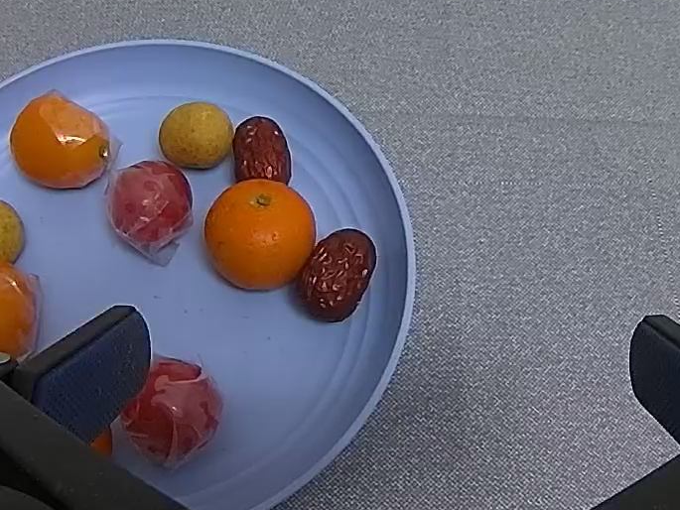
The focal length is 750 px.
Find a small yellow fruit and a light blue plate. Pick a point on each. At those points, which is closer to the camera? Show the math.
Small yellow fruit: at (196, 134), depth ≈ 27.1 cm
Light blue plate: at (300, 385), depth ≈ 23.2 cm
Compare the depths: 23.2 < 27.1
Closer: light blue plate
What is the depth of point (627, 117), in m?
0.32
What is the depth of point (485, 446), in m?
0.23
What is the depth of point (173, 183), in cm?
25.0
